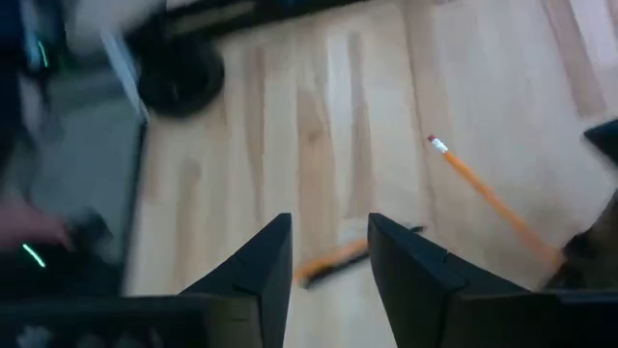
Q: What lateral offset do the fingertips have to make up to be aligned with the pencil near x=547, y=252?
A: right 209 mm
Q: What is the forward (approach-axis) distance from the jaw tips to the pencil near x=547, y=252?
A: 146 mm
